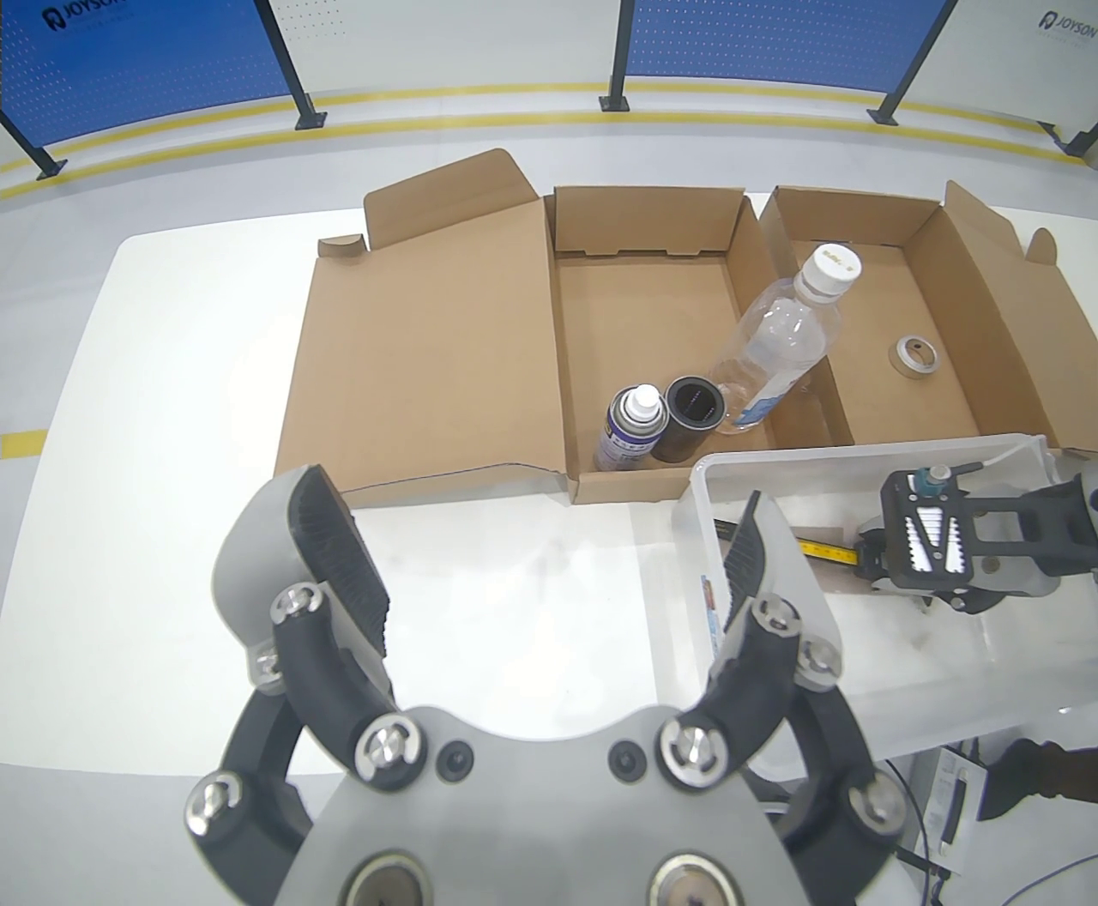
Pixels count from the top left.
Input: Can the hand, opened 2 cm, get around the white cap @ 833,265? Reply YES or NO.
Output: NO
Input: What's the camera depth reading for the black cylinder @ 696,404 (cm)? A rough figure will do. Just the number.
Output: 34
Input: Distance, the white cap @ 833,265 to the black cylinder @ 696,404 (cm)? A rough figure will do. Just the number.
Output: 13
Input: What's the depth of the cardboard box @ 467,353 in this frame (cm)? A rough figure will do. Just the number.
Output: 37
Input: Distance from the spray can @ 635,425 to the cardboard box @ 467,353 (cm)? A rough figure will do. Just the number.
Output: 17
